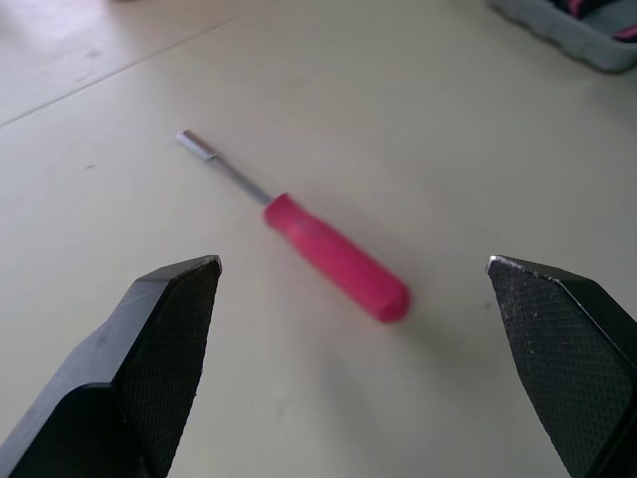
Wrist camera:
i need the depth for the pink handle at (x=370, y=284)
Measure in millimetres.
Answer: 171
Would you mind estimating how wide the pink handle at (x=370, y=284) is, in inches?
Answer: 0.8
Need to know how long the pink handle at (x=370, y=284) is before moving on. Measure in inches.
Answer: 3.4
